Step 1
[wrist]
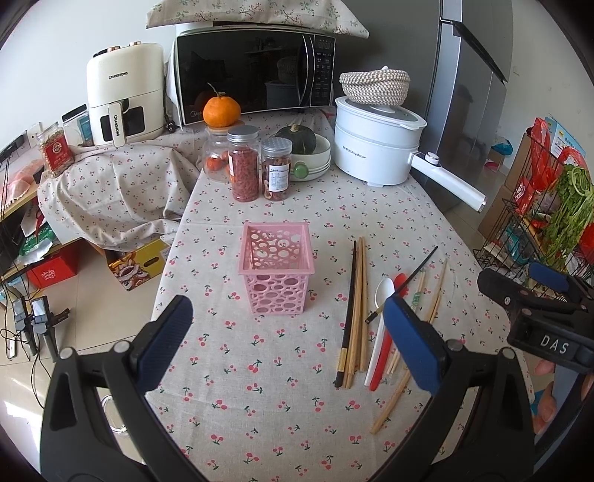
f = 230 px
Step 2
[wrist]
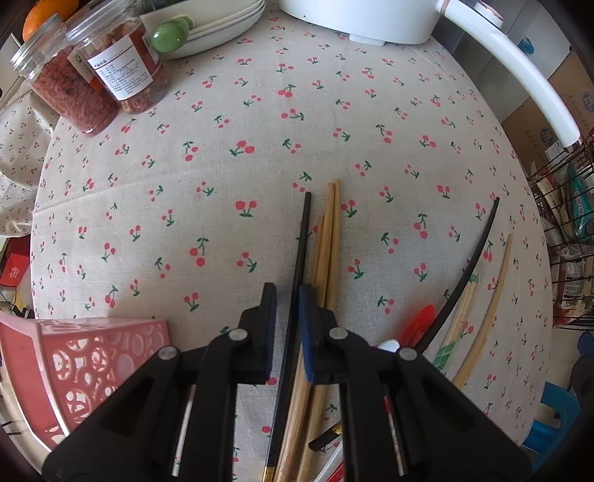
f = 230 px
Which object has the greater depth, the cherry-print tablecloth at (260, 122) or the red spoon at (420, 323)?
cherry-print tablecloth

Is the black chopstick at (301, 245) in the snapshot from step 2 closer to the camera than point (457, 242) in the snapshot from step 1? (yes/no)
Yes

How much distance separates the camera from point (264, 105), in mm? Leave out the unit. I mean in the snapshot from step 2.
161

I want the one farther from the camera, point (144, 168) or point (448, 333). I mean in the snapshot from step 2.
point (144, 168)

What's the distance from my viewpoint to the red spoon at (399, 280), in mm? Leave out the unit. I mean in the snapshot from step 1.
322

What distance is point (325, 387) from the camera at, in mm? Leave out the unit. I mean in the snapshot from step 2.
114

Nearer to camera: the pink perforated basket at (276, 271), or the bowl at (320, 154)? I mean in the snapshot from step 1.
pink perforated basket

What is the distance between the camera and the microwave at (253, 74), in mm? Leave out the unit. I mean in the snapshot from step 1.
485

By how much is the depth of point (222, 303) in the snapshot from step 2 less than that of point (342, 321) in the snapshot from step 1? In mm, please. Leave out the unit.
156

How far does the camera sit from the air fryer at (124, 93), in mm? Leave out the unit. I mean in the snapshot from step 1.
384

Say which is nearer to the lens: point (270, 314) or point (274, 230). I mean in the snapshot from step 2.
point (270, 314)

